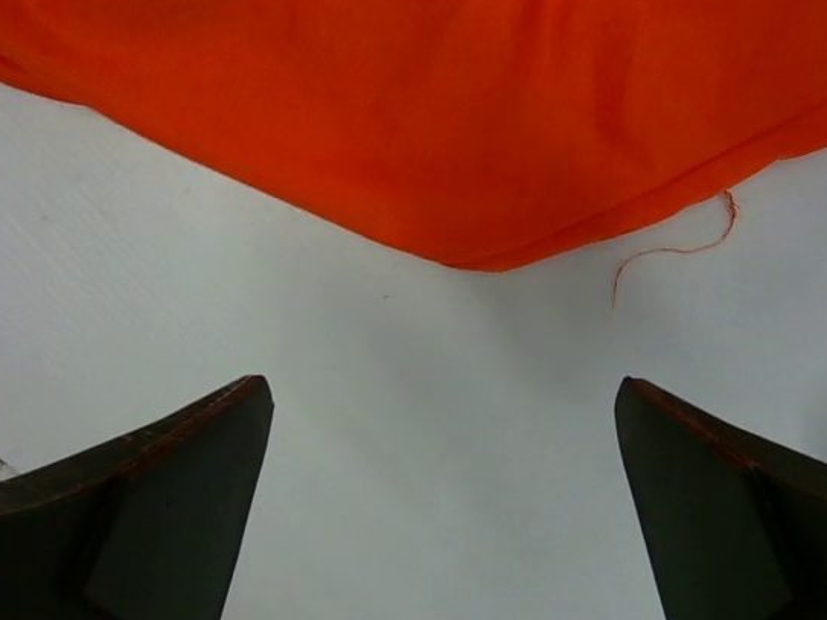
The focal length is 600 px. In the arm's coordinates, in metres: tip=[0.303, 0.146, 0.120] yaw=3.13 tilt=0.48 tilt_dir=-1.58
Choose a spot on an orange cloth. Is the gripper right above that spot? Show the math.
Orange cloth: at (482, 105)
Spot straight below the gripper: (445, 258)
Gap right in the picture ≈ 0.014 m
Gap up in the picture ≈ 0.061 m
Picture right, in the arm's axes = (cos(yaw), sin(yaw)) = (cos(3.13), sin(3.13)) = (-1.000, 0.012)
Picture up, in the arm's axes = (-sin(yaw), cos(yaw)) = (-0.012, -1.000)
Move = gap right × picture right + gap up × picture up = 0.014 × (-1.000, 0.012) + 0.061 × (-0.012, -1.000) = (-0.015, -0.061) m
Goal = tip + move = (0.303, 0.146) + (-0.015, -0.061) = (0.288, 0.085) m
Distance to move = √((-0.015)² + (-0.061)²) = 0.063 m
Lined up (within 0.02 m)? 0.063 ≥ 0.02, so no
